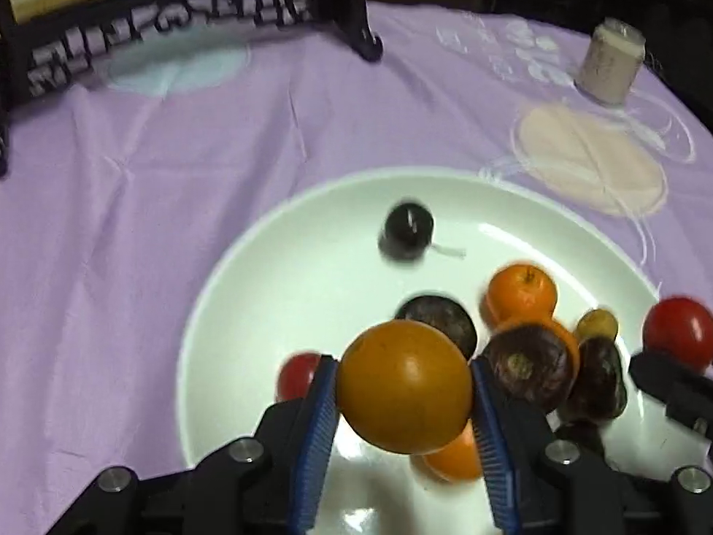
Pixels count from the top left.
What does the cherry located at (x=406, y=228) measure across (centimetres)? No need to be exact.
About 3 centimetres, judging by the image.

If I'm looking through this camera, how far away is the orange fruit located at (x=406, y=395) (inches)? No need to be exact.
Estimated at 4 inches.

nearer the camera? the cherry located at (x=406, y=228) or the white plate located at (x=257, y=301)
the white plate

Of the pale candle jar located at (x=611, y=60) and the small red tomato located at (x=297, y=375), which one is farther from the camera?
The pale candle jar is the farther one.

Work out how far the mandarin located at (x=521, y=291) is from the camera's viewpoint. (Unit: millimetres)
It's 220 millimetres away.

